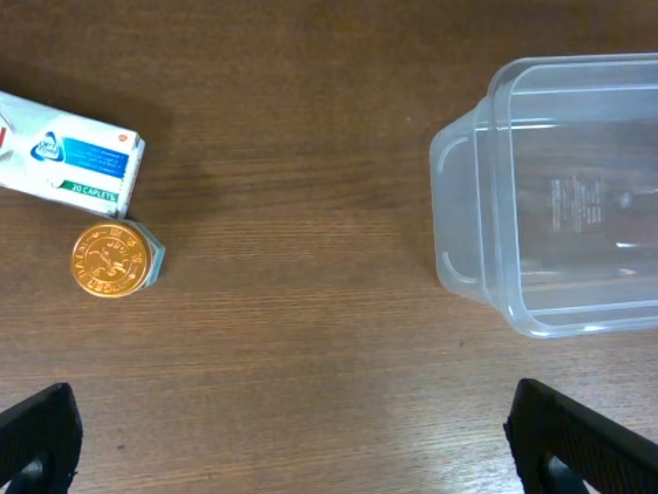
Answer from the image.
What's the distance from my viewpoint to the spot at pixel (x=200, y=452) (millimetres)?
The depth is 280 millimetres.

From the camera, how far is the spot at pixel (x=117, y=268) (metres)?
About 0.219 metres from the camera.

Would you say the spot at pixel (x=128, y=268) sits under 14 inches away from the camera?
yes

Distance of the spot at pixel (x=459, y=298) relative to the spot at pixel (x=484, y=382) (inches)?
~2.5 inches

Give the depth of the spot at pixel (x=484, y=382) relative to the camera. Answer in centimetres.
About 32.0 centimetres.

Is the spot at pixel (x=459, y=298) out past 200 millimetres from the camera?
yes

